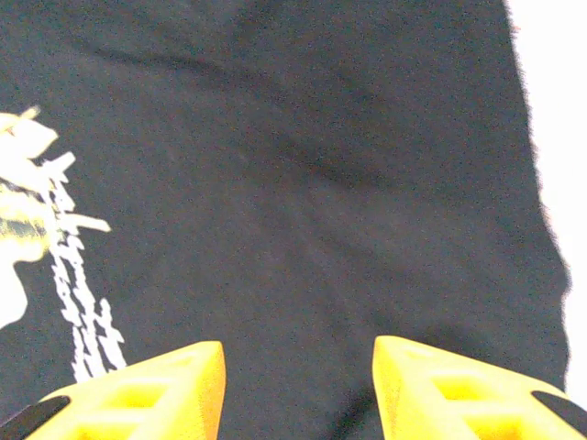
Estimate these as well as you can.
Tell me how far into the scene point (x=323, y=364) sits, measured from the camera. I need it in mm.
169 millimetres
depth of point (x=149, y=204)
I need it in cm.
16.9 centimetres
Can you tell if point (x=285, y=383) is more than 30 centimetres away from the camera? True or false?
false
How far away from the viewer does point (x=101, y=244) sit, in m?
0.173 metres
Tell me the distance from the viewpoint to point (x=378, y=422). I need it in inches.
6.7 inches
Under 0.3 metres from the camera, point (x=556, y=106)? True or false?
true
